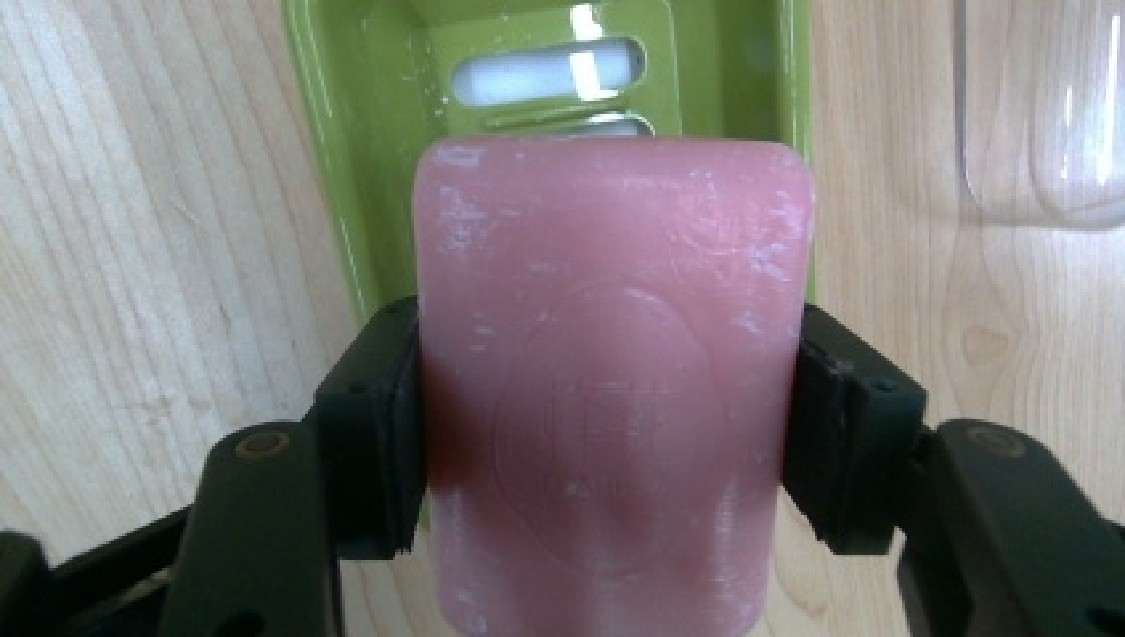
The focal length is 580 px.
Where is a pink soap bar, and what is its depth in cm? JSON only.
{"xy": [614, 248], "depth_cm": 6.9}
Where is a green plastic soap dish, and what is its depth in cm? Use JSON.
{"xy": [423, 72], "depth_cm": 12.6}
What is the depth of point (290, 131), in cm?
13.1
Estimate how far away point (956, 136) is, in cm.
15.1
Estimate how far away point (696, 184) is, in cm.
6.7
